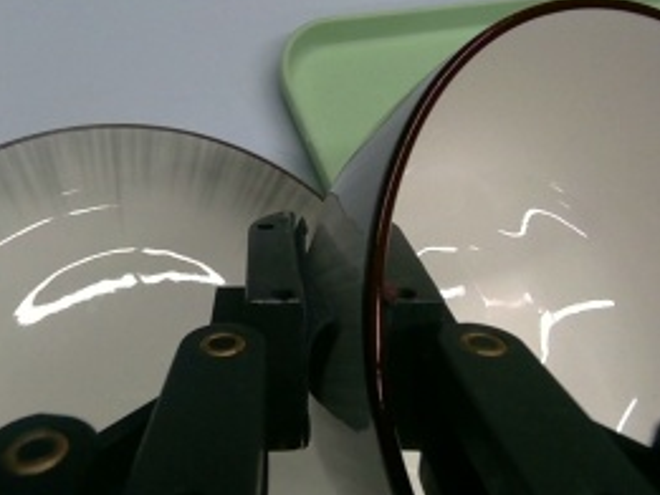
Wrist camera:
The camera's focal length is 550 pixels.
From where the camera stands, is the surface at <69, 238> or the surface at <34, 39> closer? -> Should be the surface at <69, 238>.
From where the camera stands, is the surface at <443, 276> or the surface at <436, 18> closer? -> Should be the surface at <443, 276>.
I'd like the distance from the camera to the surface at <512, 167>. [inches] -> It's 6.2 inches away.
From this vantage point, how far off is the surface at <592, 380>, in inches? -> That's 6.6 inches.
Distance from the surface at <436, 18> to the surface at <69, 238>, in inches? -> Around 8.5 inches.
Estimate the camera's range to the surface at <49, 223>. [inches] -> Close to 7.0 inches.
